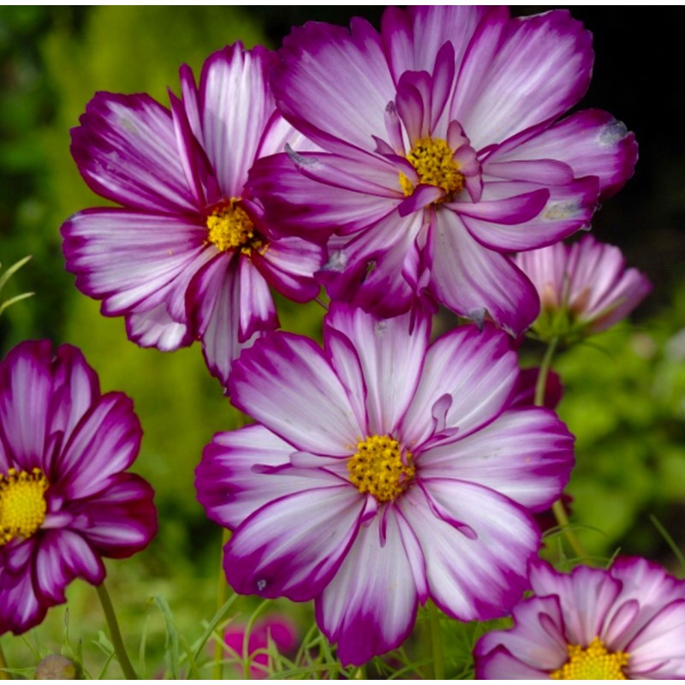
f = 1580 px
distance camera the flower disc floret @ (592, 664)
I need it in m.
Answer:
0.320 m
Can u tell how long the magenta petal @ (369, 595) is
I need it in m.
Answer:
0.031 m
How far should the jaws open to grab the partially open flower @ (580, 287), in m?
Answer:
0.030 m
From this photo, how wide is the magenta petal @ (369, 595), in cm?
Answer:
1.7 cm
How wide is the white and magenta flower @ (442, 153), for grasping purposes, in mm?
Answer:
73 mm
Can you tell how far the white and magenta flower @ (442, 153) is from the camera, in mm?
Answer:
313 mm
